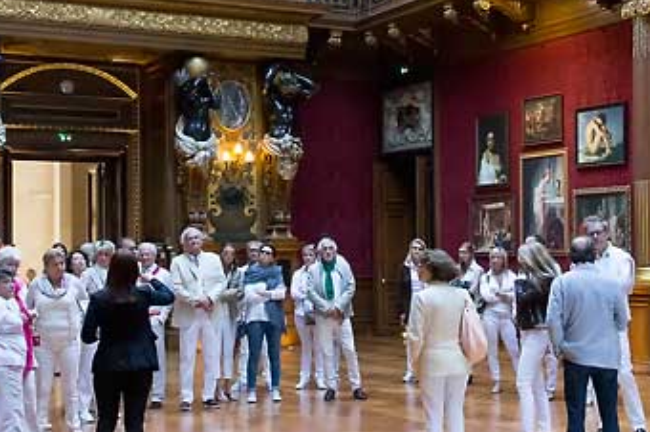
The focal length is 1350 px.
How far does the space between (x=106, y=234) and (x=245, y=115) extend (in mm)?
2960

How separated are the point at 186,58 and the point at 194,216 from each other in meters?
2.31

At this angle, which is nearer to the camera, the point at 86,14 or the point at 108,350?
the point at 108,350

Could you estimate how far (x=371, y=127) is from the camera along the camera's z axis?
22.8 meters

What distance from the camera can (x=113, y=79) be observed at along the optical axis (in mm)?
20528

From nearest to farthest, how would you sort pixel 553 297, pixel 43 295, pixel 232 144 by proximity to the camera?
pixel 553 297 → pixel 43 295 → pixel 232 144

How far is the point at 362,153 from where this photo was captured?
22737 millimetres

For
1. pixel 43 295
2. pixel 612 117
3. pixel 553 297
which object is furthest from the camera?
pixel 612 117

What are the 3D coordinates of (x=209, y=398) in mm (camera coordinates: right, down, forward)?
(-1061, 1678, 12735)

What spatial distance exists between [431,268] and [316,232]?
13.8 meters

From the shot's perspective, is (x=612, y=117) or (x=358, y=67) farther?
(x=358, y=67)

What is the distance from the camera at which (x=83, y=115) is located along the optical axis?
20.3 metres

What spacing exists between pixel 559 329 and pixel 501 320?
443cm

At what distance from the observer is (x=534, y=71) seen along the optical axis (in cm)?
1879

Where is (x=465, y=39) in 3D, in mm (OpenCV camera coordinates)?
(2136, -2689, 20361)

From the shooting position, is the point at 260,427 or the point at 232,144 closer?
the point at 260,427

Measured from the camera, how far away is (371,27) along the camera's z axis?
68.9 feet

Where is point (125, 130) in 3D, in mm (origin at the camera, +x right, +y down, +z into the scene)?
(-3013, -1294, 20592)

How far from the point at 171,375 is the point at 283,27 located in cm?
651

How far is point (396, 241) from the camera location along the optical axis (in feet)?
74.8

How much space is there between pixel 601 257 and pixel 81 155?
11463 mm

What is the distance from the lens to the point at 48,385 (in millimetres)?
11001

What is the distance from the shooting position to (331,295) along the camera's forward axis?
13134 millimetres
